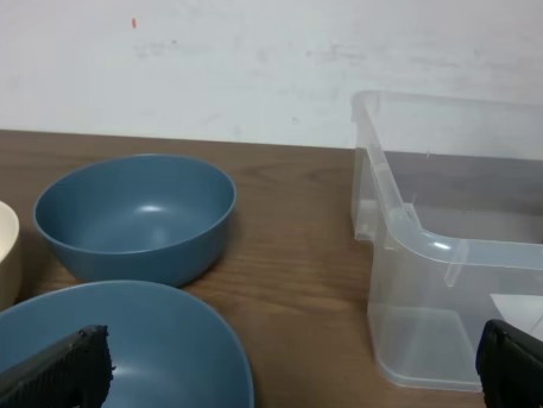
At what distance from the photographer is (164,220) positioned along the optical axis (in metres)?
0.408

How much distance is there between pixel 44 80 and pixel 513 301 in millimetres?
638

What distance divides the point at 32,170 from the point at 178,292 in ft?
1.192

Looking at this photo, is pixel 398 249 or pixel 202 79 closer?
pixel 398 249

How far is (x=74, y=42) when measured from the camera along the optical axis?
0.544 meters

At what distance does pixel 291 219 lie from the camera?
431mm

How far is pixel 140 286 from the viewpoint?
0.857ft

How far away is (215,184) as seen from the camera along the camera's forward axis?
0.383m

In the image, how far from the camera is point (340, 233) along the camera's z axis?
0.412 meters

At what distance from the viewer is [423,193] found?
0.455m

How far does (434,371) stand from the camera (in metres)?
0.250

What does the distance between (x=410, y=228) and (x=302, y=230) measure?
0.737 feet

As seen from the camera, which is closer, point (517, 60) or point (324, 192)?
point (324, 192)

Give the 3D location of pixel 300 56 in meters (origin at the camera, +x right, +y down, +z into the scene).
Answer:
(0.040, -0.204, 0.535)

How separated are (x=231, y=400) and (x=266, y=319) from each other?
0.096 meters

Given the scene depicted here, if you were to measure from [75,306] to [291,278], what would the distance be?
0.174m

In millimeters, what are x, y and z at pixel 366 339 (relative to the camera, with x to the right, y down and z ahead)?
(74, 105, 295)

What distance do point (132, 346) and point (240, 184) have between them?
0.864ft

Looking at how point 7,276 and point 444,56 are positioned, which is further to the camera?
point 444,56

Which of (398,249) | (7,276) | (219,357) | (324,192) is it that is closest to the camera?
(398,249)

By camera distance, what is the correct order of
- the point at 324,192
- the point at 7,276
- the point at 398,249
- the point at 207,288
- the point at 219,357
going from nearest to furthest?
the point at 398,249, the point at 219,357, the point at 7,276, the point at 207,288, the point at 324,192

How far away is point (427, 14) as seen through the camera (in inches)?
19.68

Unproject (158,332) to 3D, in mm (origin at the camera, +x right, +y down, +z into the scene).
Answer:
(-76, 87, 262)
